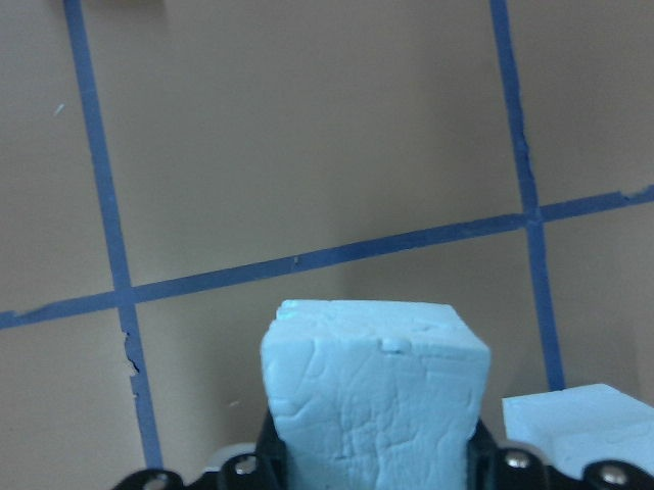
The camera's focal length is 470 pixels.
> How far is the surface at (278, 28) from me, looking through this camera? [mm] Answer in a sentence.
In this image, the depth of the surface at (278, 28) is roughly 274 mm.
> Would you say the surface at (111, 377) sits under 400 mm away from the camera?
Yes.
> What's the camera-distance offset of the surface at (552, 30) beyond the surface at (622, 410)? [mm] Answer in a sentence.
The difference in camera distance, the surface at (552, 30) minus the surface at (622, 410), is 37 mm.
